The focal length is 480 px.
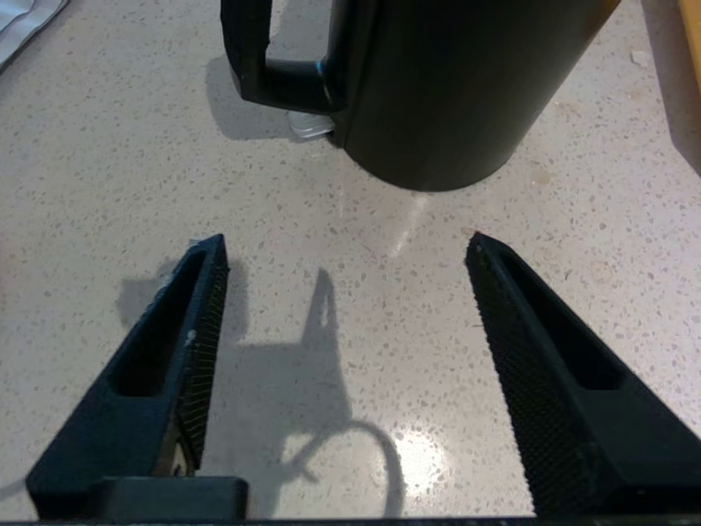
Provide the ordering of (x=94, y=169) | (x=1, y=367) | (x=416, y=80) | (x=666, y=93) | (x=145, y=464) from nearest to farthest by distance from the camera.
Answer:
(x=145, y=464), (x=416, y=80), (x=1, y=367), (x=94, y=169), (x=666, y=93)

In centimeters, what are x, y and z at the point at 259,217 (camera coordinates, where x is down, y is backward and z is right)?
(-2.9, -29.6, -5.8)

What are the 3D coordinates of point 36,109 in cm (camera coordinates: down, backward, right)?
(-10.7, -30.5, -21.7)

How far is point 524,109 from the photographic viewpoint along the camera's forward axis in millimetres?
244

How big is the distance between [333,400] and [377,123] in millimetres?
158

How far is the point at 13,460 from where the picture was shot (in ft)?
0.810

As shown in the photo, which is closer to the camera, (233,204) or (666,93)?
(233,204)

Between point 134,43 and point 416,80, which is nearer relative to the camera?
point 416,80

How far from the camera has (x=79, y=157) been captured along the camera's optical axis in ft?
0.978

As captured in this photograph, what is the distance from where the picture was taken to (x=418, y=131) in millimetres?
252

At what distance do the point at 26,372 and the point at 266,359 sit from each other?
14.4 centimetres

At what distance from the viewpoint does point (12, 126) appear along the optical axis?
0.301 meters

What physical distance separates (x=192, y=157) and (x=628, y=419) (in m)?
0.287

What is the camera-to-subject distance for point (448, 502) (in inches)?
10.28

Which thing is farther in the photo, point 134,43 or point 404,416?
point 134,43

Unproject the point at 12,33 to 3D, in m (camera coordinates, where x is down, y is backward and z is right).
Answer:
(-0.162, -0.310, -0.239)

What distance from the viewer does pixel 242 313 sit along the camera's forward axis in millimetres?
280

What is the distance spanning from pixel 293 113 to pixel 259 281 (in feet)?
0.375

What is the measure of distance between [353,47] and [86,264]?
0.667 ft

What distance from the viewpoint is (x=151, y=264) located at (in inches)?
11.15

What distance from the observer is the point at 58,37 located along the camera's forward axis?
1.052ft

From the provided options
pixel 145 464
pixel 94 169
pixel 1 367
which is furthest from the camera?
pixel 94 169

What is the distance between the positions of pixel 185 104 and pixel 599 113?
283 mm
